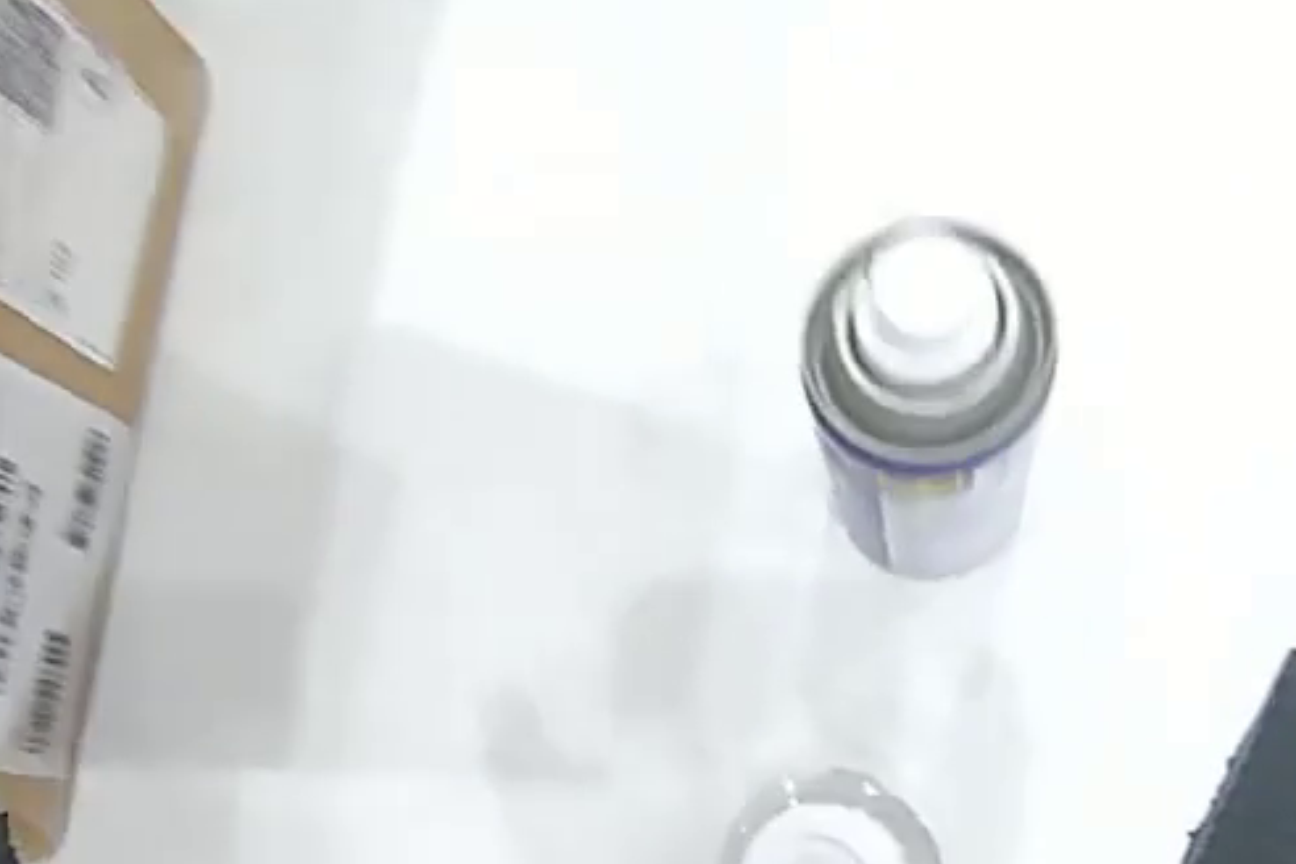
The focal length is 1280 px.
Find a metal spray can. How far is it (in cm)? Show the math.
Position in the image: (931, 322)
Edges: (807, 397), (1047, 397)
Apparent size = 1047 − 807 = 240 px
Real size ≈ 4.1 cm
Depth = focal length × real size ÷ apparent size = 1280 × 4.1 ÷ 240 = 21.9 cm
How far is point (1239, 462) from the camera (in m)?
0.298
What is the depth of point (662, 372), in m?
0.331
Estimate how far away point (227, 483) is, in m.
0.354
